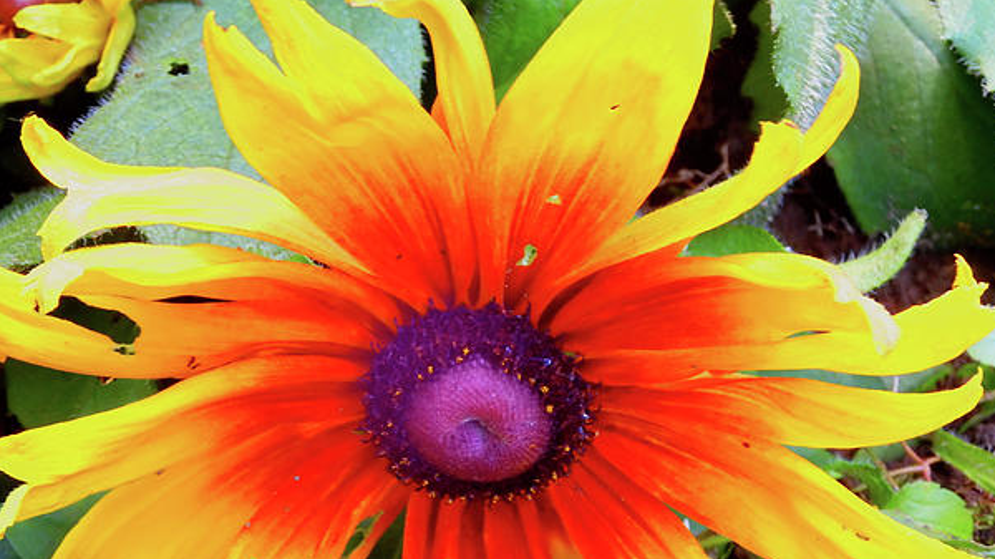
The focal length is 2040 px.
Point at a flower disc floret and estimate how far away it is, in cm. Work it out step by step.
Position in the image: (476, 403)
Edge pixels: (365, 387), (591, 423)
Apparent size = sqrt((591 - 365)**2 + (423 - 387)**2) = 229 px
Physical size ~ 2.1 cm
Depth = focal length * physical size / apparent size = 2040 * 2.1 / 229 = 18.7 cm
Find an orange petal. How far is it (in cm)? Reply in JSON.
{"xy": [790, 515], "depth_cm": 18.4}
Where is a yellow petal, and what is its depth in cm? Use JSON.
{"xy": [599, 110], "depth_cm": 17.8}
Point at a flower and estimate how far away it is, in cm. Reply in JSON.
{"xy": [466, 352], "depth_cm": 18.8}
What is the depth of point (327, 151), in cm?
17.8
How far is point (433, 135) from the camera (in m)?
0.178
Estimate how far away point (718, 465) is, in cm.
18.7
